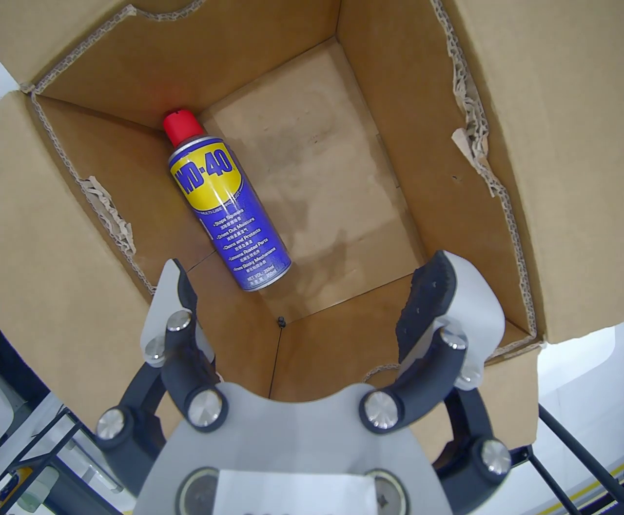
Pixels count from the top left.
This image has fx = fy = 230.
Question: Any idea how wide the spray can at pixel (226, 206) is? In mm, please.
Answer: approx. 62 millimetres

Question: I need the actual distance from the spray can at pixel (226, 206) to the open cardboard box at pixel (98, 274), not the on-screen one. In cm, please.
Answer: approx. 11.4 centimetres

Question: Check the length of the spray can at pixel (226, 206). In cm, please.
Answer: approx. 19.4 centimetres

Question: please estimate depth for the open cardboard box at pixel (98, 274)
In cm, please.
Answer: approx. 14.5 centimetres

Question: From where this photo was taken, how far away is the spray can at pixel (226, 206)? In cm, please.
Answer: approx. 22.4 centimetres

